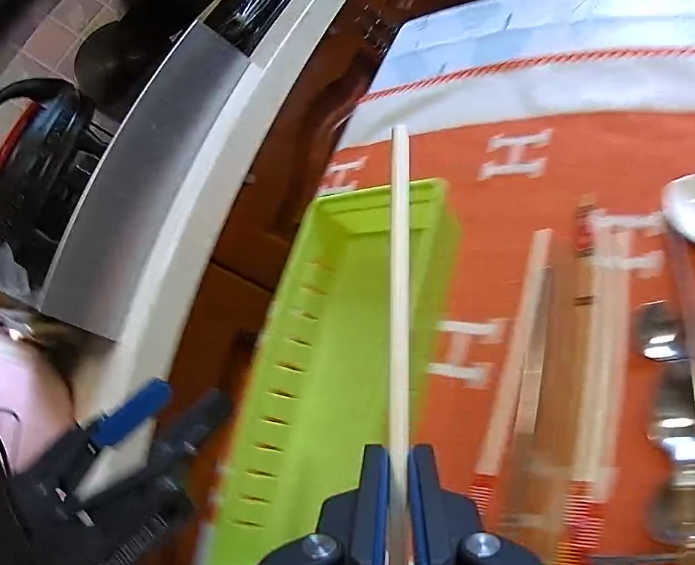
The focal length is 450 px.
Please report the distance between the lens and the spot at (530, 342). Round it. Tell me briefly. About 24 cm from the camera.
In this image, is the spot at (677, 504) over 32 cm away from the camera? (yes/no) No.
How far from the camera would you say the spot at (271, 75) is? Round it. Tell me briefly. The camera is 44 cm from the spot at (271, 75).
